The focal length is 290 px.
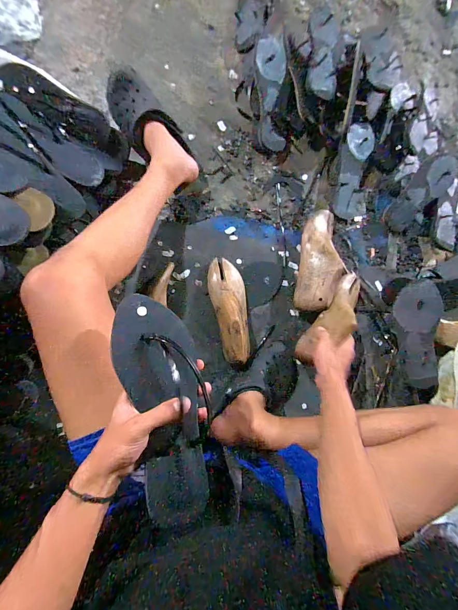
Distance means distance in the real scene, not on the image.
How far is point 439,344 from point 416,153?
1.516 feet

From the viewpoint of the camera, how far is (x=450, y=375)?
2.032 feet

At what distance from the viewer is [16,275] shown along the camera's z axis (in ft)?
1.43

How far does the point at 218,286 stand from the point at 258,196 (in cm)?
25.7

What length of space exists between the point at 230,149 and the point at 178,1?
1.286 feet

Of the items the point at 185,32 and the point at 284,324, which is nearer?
the point at 284,324

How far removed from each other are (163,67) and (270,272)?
560mm

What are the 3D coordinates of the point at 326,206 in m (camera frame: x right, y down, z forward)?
(0.237, -0.240, 0.716)

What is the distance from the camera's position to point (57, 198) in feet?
1.63

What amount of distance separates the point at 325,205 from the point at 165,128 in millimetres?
400

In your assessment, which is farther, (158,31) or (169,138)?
(158,31)

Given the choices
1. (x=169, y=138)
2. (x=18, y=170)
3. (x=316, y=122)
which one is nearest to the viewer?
(x=18, y=170)

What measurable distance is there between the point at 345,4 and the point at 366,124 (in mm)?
349

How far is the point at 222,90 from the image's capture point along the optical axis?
719mm

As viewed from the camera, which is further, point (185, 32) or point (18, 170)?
point (185, 32)

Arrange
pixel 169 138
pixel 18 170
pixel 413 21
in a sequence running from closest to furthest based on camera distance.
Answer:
pixel 18 170, pixel 169 138, pixel 413 21

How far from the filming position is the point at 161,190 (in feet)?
1.85

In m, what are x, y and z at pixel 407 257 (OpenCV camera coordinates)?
(0.436, -0.117, 0.718)

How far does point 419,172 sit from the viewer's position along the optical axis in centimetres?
72.0

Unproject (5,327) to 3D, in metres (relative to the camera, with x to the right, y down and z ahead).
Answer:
(-0.318, 0.032, 0.419)

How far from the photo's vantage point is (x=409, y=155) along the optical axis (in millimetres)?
730

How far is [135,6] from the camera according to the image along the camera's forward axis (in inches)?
28.10

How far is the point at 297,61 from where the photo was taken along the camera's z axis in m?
0.65
